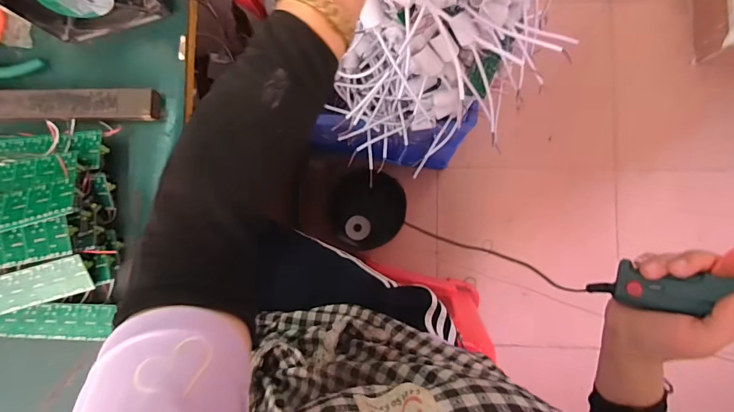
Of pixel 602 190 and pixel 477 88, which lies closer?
pixel 477 88

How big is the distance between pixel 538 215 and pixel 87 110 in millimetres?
1135

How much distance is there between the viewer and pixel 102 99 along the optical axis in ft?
1.324

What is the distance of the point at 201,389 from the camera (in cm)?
19.4

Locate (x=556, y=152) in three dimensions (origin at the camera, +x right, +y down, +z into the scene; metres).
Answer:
(0.578, -0.164, 1.211)

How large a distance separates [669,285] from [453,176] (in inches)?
34.79

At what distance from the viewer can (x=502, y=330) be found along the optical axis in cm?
113.3

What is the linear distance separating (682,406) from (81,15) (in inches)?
77.17

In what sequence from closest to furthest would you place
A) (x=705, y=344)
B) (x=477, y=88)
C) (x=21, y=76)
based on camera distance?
1. (x=705, y=344)
2. (x=21, y=76)
3. (x=477, y=88)

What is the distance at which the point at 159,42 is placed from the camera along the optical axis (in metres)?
0.426

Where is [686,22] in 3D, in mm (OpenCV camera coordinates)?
(978, -563, 1214)

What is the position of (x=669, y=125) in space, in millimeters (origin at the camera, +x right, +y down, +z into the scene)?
(983, -262, 1288)

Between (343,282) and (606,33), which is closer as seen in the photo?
(343,282)

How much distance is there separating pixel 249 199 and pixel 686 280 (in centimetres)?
35.5

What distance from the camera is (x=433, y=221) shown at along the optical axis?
1195 millimetres

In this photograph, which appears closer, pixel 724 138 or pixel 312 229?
pixel 312 229

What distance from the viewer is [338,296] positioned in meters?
0.649

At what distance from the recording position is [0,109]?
0.409 metres

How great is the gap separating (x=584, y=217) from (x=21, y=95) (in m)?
1.275

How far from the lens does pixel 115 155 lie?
0.410m

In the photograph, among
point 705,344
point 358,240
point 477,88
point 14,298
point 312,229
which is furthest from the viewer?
point 358,240

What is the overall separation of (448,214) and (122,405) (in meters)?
1.079

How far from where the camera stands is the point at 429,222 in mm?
1192
